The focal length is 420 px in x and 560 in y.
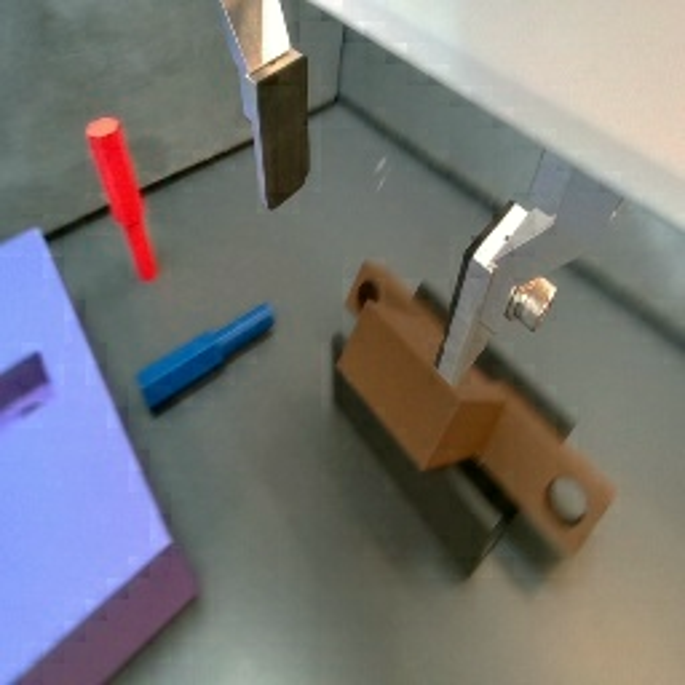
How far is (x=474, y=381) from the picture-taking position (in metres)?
0.211

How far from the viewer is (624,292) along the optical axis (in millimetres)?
339

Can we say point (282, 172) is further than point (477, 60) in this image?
Yes

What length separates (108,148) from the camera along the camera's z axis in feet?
0.952

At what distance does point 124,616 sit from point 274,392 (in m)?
0.139

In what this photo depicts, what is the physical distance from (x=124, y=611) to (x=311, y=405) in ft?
0.471

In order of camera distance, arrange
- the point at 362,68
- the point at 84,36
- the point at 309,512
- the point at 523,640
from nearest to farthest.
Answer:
1. the point at 523,640
2. the point at 309,512
3. the point at 84,36
4. the point at 362,68

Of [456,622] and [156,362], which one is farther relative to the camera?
[156,362]

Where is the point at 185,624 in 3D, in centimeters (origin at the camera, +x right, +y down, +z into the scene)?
(-7.8, 11.0, 21.8)

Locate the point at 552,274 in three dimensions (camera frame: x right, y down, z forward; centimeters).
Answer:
(19.1, -4.7, 36.4)

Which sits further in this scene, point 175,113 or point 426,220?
point 175,113

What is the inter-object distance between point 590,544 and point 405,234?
239mm

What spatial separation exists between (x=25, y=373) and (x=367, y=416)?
0.205 meters

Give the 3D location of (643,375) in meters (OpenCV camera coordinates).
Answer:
(0.227, 0.017, 0.304)

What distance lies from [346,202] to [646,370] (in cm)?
27.5

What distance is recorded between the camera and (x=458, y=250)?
0.380 metres

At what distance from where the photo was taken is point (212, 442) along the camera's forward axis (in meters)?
0.275

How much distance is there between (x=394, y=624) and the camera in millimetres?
218

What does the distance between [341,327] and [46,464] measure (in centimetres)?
20.0

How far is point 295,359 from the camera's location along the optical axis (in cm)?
31.3

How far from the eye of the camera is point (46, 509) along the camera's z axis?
19.4 centimetres

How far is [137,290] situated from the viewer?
1.155ft

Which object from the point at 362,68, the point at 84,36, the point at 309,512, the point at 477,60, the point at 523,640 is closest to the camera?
the point at 477,60
